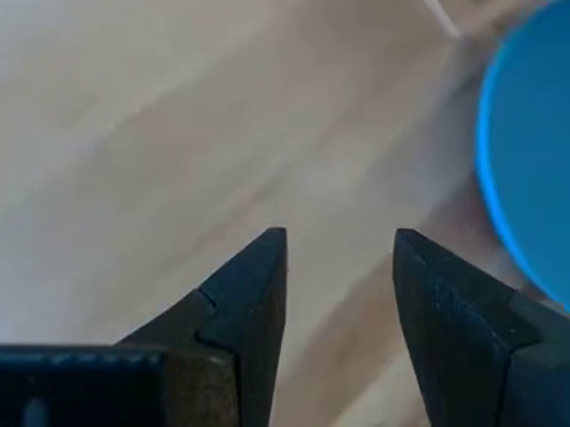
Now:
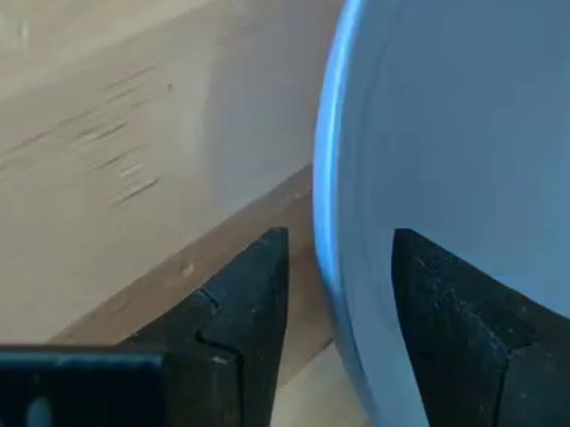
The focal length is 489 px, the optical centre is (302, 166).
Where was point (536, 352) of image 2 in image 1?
on the gripper
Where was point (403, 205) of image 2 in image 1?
[514, 186]
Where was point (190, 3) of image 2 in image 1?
[412, 121]
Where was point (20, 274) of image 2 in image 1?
[377, 228]
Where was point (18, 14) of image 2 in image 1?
[362, 139]
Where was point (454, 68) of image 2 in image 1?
[524, 122]
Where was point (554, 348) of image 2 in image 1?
on the gripper
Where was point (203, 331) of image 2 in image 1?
on the gripper
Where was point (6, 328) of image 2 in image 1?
[376, 248]
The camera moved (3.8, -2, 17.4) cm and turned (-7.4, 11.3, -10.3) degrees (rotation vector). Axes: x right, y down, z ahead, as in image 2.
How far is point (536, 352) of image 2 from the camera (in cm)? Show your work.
Same point in image 1: it moves with the camera, so can't triangulate
Depth by eye ≈ 5.8 cm
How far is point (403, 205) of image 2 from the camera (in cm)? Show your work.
Same point in image 1: (514, 186)
Lens distortion: small
With the camera's turn undone = (514, 186) rotated by (7.4, -11.3, 10.3) degrees = (406, 151)
Shift in y = 151 − 205 = -54 px
Pixels from centre = 151 − 166 = -15 px
Depth = (focal length × move down − pixels from centre × move ahead) / shift = (489 × (-2) − (-15) × 17.4) / (-54) = (-978 − (-261)) / (-54) = -717 / (-54) = 13.3 cm
